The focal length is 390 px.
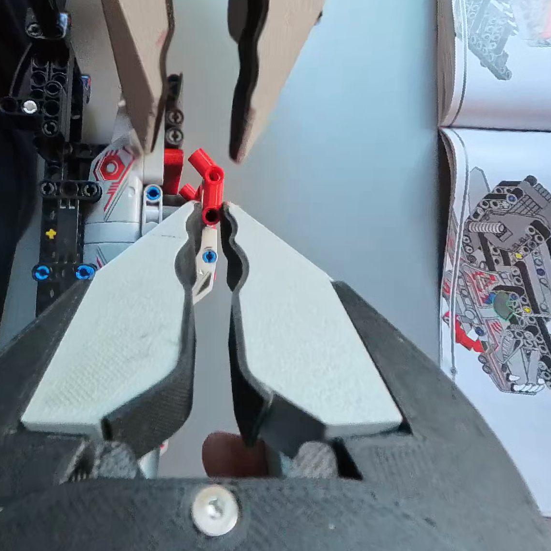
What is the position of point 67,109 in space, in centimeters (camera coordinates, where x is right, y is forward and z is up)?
(-8.4, 13.8, 6.7)

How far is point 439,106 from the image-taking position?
226mm

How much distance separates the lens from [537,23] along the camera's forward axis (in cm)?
21.9

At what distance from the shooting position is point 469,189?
0.208 meters

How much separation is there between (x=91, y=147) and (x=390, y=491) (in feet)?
0.483

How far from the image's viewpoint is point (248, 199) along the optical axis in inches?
8.29

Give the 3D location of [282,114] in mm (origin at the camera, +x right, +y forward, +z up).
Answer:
(2, 216, 93)

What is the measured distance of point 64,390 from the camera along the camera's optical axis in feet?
0.215

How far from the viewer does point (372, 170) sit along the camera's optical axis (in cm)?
21.9

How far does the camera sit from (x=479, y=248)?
21.4cm

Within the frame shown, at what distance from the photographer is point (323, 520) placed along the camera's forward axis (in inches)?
2.11

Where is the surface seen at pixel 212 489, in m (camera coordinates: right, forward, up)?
(-0.009, 0.054, -0.028)

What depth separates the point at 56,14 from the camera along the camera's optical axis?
126 millimetres
